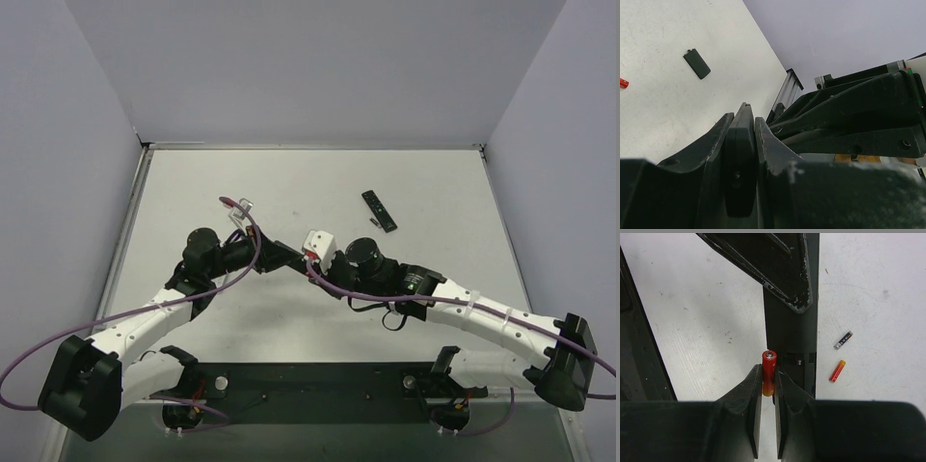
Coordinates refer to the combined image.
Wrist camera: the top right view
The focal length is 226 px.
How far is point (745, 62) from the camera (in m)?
0.59
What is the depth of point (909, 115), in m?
0.16
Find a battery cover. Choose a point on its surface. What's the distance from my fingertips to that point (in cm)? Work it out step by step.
Where the fingertips would meet: at (744, 120), depth ≈ 14.9 cm
Battery cover: at (696, 63), depth ≈ 43.6 cm
Ahead = object depth - fingertip depth = 43.6 - 14.9 = 28.7 cm
Right of the fingertips ≈ -10.1 cm
Down from the fingertips ≈ -7.8 cm
Distance = sqrt(ahead^2 + right^2 + down^2) = sqrt(28.7^2 + (-10.1)^2 + (-7.8)^2) = 31.4 cm
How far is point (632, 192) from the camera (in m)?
0.03
